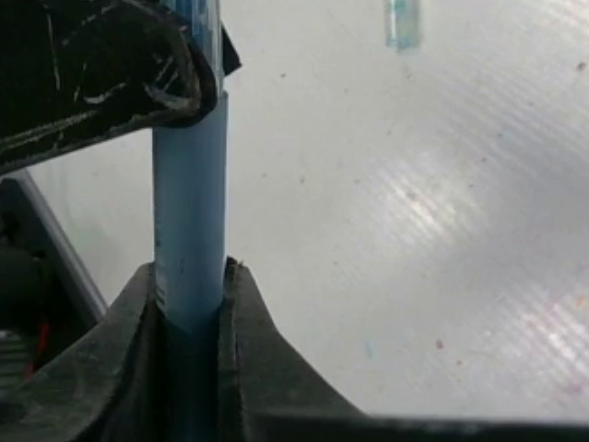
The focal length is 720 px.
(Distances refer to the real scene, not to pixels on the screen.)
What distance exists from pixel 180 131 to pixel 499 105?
230 mm

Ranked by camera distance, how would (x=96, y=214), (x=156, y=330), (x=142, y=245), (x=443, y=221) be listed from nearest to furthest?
(x=156, y=330) < (x=443, y=221) < (x=142, y=245) < (x=96, y=214)

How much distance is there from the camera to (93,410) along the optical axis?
77 millimetres

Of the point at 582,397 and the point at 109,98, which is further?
the point at 582,397

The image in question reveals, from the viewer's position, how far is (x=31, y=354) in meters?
0.517

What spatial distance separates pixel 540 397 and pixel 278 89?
0.652 ft

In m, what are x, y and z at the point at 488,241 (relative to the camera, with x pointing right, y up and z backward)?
(0.079, -0.008, -0.304)

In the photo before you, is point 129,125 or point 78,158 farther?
point 78,158

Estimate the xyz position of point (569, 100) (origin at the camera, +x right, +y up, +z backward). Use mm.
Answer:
(106, 47, -286)

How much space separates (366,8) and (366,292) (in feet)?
0.454

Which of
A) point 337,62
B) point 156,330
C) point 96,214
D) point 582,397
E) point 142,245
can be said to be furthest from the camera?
point 96,214

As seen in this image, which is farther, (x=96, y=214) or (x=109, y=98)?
(x=96, y=214)

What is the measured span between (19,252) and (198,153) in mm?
433

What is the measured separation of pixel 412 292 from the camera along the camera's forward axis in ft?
1.067

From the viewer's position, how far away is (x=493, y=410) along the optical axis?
29.9cm

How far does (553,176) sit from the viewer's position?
0.289 m

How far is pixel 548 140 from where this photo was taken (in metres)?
0.291

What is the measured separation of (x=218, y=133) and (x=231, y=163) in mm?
302

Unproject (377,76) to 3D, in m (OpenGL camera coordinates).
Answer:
(0.039, 0.069, -0.345)

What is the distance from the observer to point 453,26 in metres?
0.320

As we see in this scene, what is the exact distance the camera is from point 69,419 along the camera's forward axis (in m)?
0.072

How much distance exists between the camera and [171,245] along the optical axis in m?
0.110

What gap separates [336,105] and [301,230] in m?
0.066
